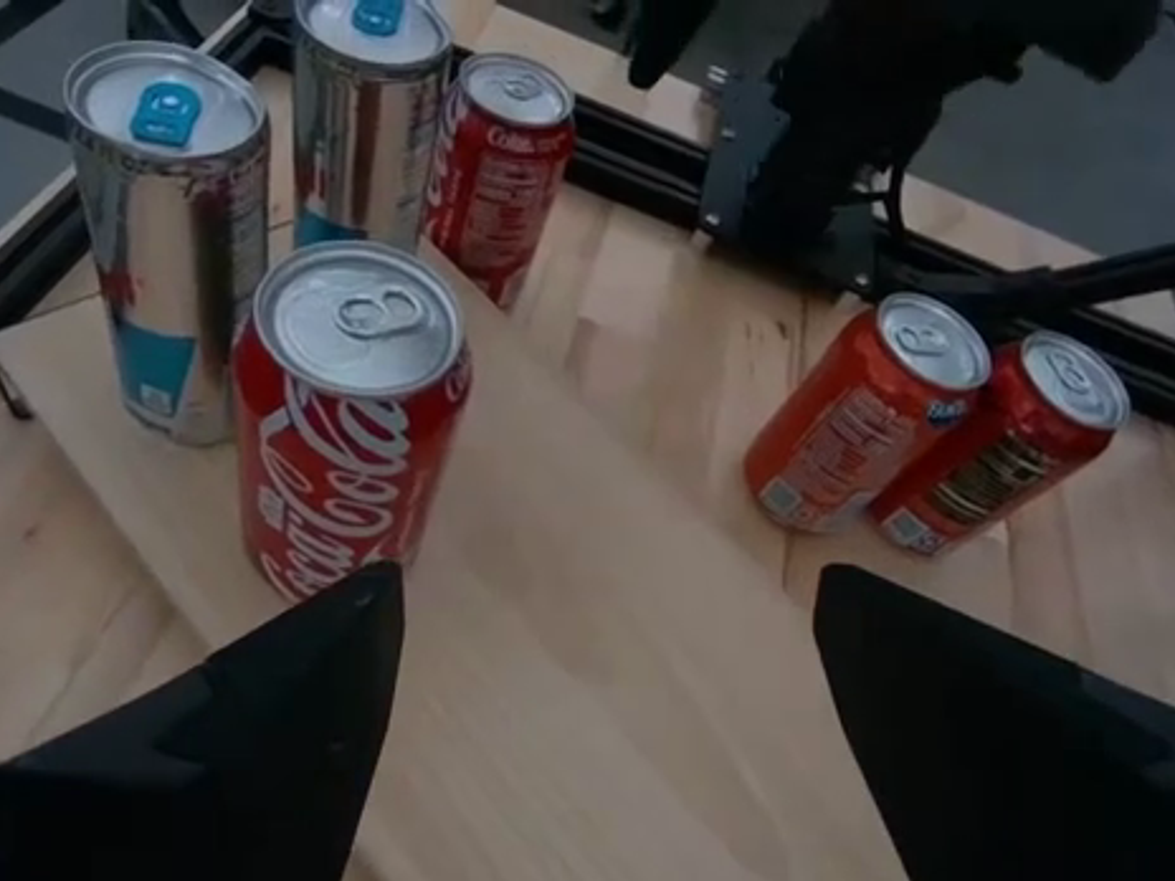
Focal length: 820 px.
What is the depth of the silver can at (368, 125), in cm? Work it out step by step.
Actual span ≈ 5.1 cm
Edge pixels: (295, 125), (436, 125)
Apparent span = 436 - 295 = 141 px
Distance = focal length * actual span / apparent span = 820 * 5.1 / 141 = 29.7 cm
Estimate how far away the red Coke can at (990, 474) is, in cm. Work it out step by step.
Actual span ≈ 12.3 cm
Edge pixels: (926, 553), (1091, 351)
Apparent span = sqrt((1091 - 926)^2 + (553 - 351)^2) = 261 px
Distance = focal length * actual span / apparent span = 820 * 12.3 / 261 = 38.6 cm
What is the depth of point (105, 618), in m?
0.31
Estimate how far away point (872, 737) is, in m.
0.09
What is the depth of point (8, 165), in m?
1.48
